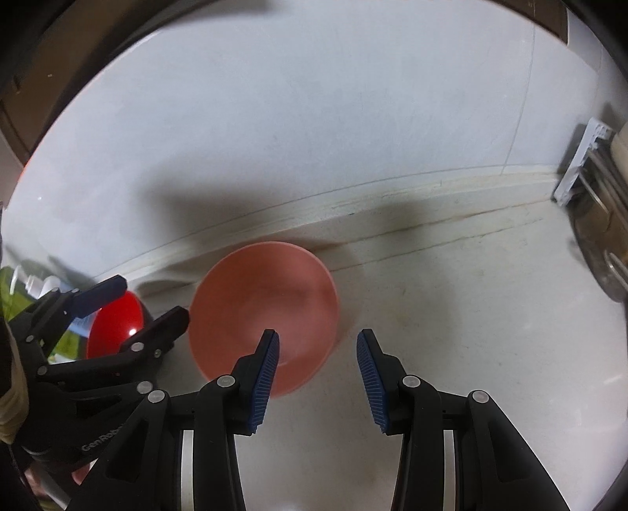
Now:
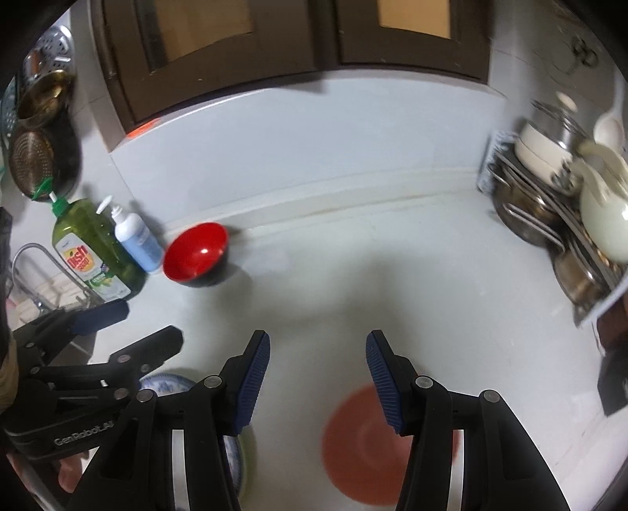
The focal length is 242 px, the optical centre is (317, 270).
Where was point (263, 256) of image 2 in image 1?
hidden
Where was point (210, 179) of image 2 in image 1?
[116, 221]
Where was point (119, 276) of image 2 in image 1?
[61, 353]
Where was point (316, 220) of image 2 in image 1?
hidden
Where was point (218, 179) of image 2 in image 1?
[126, 219]
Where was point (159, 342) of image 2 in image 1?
on the gripper
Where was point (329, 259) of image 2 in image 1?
hidden
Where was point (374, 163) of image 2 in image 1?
[409, 159]
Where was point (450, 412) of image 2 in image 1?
on the gripper
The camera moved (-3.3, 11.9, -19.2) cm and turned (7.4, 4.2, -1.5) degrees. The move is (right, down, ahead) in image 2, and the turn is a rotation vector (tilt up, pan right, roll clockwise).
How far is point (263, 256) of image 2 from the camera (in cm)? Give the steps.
Same point in image 1: hidden, so can't triangulate
Estimated depth ~ 39.7 cm
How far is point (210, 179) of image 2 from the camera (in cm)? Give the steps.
Same point in image 1: (116, 221)
Lens distortion: too large to triangulate
Estimated depth ~ 35.8 cm
